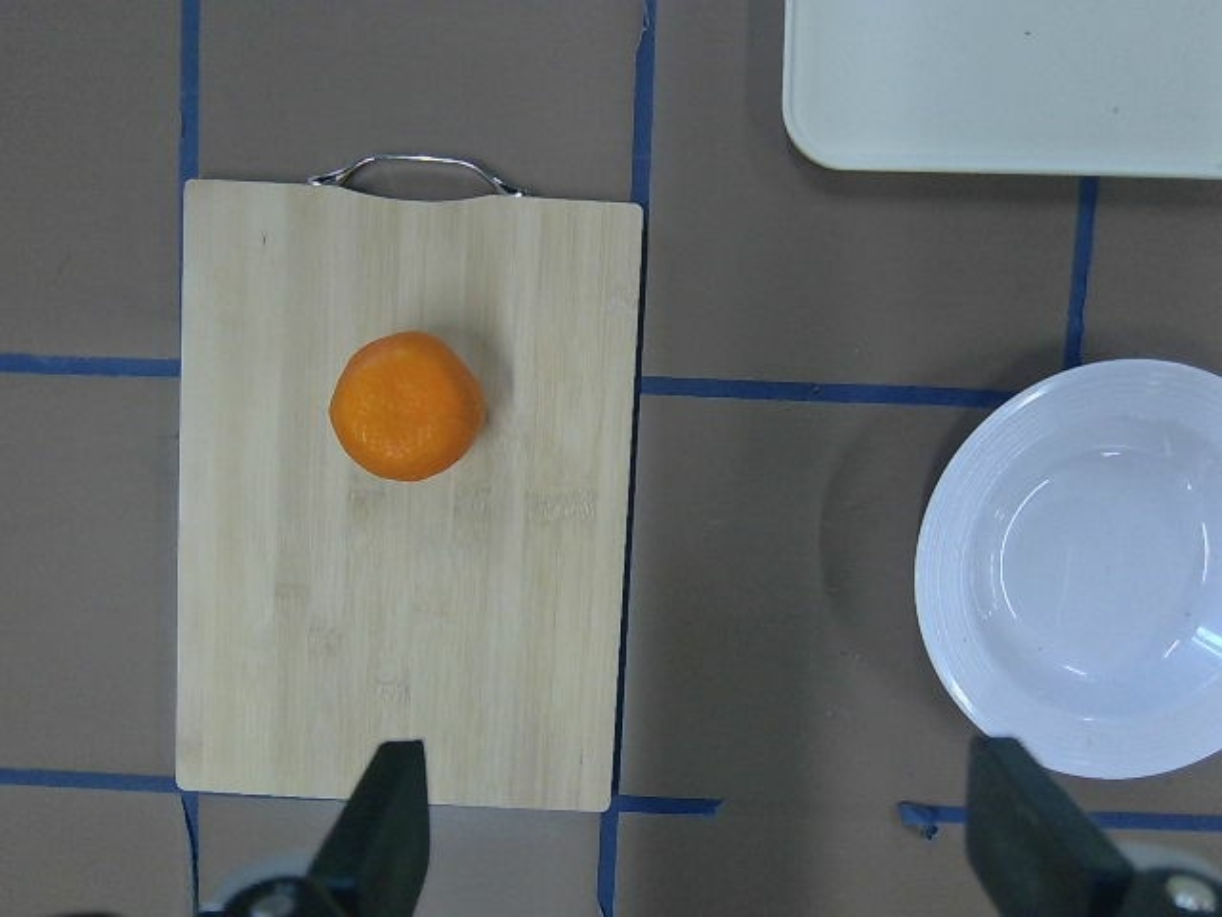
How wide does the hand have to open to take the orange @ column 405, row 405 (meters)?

My estimate is 0.071 m.

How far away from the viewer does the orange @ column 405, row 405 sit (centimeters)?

41.1 cm or so.

